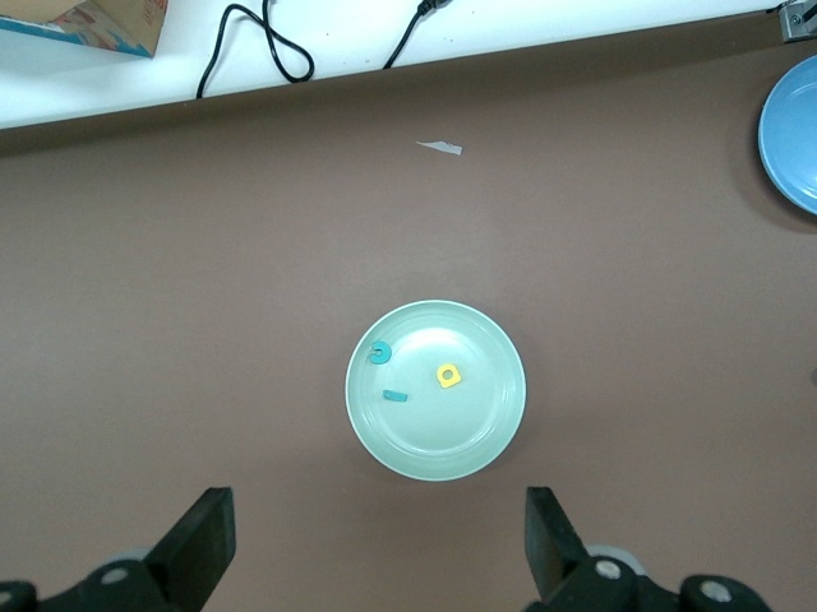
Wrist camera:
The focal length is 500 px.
The arm's lateral step to align the jaws with the green plate seen at <434, 454> is 34 millimeters to the right.
In this image, the depth of the green plate seen at <434, 454> is roughly 554 millimeters.
